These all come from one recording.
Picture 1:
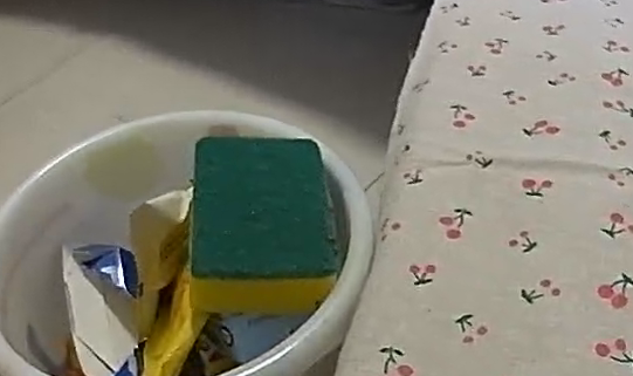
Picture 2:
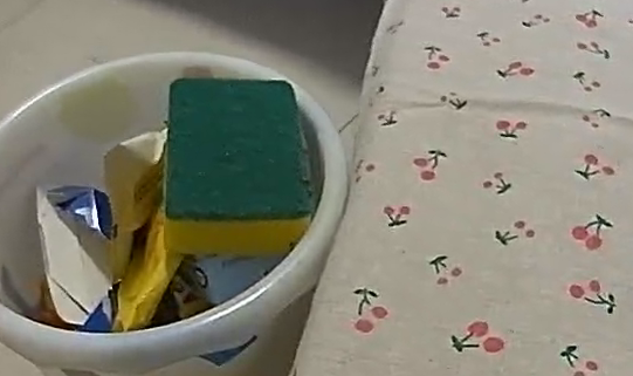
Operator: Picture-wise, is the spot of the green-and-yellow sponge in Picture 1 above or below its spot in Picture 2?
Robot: Below
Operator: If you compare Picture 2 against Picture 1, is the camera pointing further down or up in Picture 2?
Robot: Down
